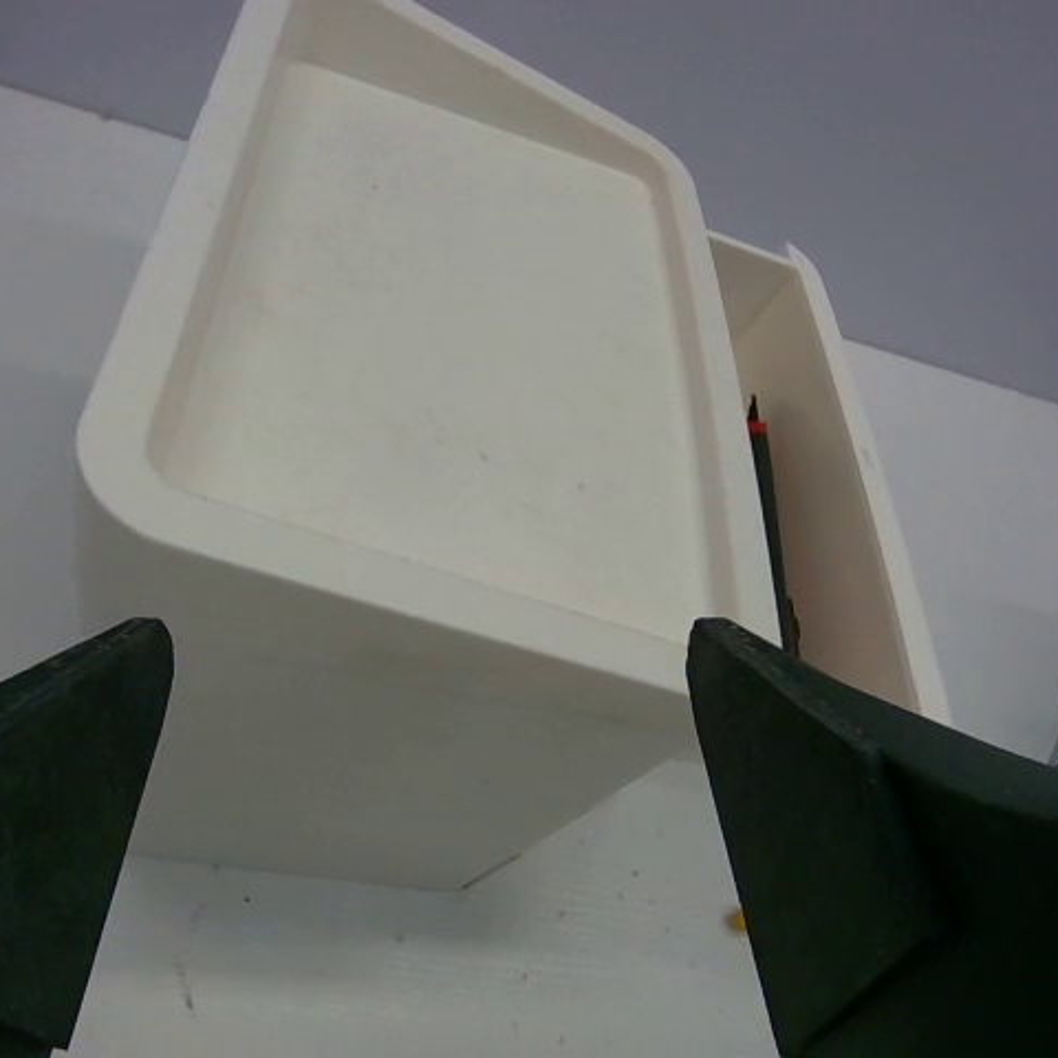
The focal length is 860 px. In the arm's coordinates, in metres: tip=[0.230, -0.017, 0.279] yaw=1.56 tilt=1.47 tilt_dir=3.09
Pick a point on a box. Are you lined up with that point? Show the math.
Box: pixel (411, 419)
Where the gripper would land if lowered straight down: (241, 921)
Error right in the picture ≈ 0.010 m
Error up in the picture ≈ 0.099 m
Picture right, in the arm's axes = (cos(yaw), sin(yaw)) = (cos(1.56), sin(1.56)) = (0.011, 1.000)
Picture up, in the arm's axes = (-sin(yaw), cos(yaw)) = (-1.000, 0.011)
Move = error right × picture right + error up × picture up = 0.010 × (0.011, 1.000) + 0.099 × (-1.000, 0.011) = (-0.099, 0.011) m
Goal = tip + move = (0.230, -0.017) + (-0.099, 0.011) = (0.131, -0.006) m
Distance to move = √((-0.099)² + 0.011²) = 0.100 m
Lined up (within 0.02 m)? 0.100 ≥ 0.02, so no
